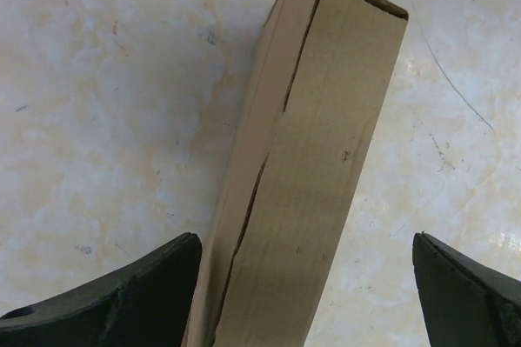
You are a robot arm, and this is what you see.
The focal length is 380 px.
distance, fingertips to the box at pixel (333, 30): 8.6cm
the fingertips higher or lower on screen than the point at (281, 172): lower
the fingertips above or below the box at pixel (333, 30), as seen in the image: below
